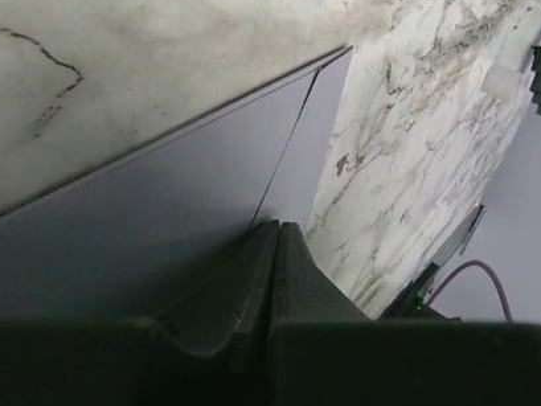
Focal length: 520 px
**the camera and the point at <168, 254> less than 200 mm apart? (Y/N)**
Y

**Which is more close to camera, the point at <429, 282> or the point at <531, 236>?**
the point at <429, 282>

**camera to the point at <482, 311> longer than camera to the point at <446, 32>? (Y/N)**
Y

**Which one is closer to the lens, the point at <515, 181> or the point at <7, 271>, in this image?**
the point at <7, 271>

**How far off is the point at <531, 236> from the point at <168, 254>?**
751 mm

